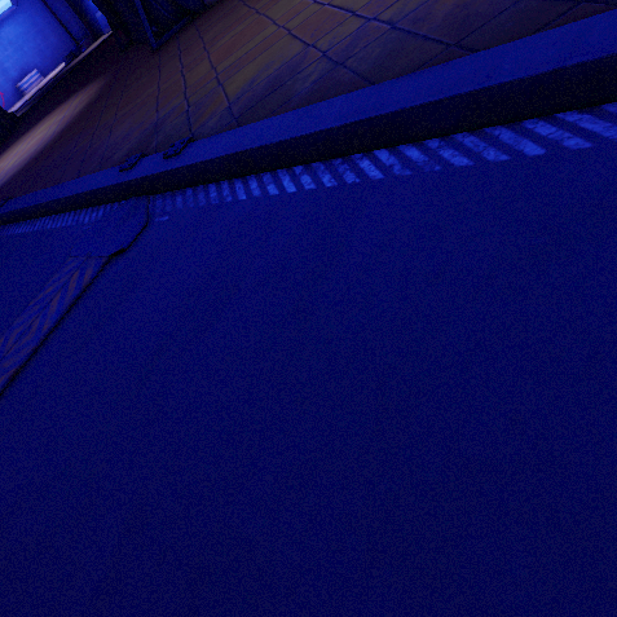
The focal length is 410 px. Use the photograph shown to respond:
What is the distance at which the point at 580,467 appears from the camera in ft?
3.23

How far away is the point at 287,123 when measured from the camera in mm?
2947

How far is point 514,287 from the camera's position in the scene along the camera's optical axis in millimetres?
1415

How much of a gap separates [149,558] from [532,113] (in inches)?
94.9

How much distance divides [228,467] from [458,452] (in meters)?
0.83

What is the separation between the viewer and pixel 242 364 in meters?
1.83

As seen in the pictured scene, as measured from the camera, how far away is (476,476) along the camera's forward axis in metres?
1.08

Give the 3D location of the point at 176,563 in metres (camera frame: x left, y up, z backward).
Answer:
(0.45, -0.88, -1.33)

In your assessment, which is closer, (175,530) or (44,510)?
(175,530)

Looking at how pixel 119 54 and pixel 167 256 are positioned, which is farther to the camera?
pixel 119 54

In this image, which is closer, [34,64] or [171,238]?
[171,238]

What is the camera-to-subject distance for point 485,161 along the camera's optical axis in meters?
1.92

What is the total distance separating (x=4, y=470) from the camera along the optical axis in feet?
7.27

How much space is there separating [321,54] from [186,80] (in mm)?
2892

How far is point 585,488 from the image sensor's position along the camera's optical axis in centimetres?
95

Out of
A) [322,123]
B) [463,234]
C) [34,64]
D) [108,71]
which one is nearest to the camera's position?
[463,234]

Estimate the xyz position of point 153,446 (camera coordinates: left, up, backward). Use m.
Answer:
(0.68, -0.62, -1.76)

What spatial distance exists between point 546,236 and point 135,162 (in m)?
3.97

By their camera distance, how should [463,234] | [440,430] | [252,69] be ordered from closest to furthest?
[440,430], [463,234], [252,69]

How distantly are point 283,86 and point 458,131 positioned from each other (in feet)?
6.50

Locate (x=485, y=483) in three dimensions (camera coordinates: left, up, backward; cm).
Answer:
(-47, -47, -106)

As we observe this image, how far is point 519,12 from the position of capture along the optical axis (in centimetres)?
240

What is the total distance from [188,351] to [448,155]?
1591 millimetres
